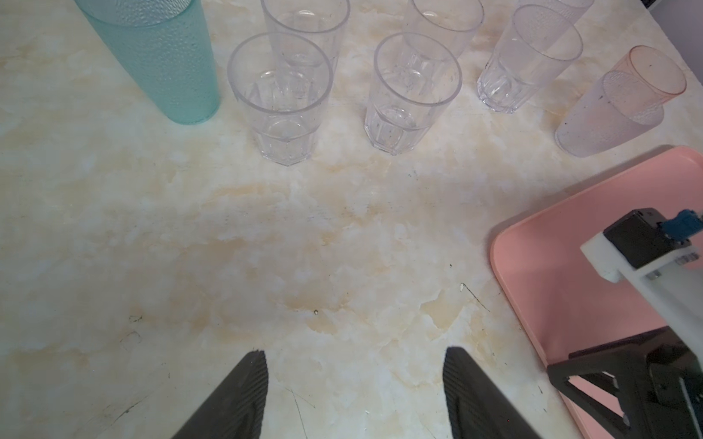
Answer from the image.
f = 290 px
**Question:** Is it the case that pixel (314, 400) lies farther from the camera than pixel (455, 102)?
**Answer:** no

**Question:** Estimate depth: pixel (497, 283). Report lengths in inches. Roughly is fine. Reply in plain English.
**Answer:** Measured from the camera, pixel (497, 283) is 11 inches away.

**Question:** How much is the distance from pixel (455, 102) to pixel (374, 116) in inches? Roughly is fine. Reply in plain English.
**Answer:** The segment joining pixel (455, 102) and pixel (374, 116) has a length of 6 inches.

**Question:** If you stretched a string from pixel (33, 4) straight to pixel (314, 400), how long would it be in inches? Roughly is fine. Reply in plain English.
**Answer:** Pixel (33, 4) and pixel (314, 400) are 20 inches apart.

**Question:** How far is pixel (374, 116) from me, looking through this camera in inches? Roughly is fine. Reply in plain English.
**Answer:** The scene depth at pixel (374, 116) is 11 inches.

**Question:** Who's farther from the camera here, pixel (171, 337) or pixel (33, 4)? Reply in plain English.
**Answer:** Looking at pixel (171, 337) and pixel (33, 4), the one further back is pixel (33, 4).

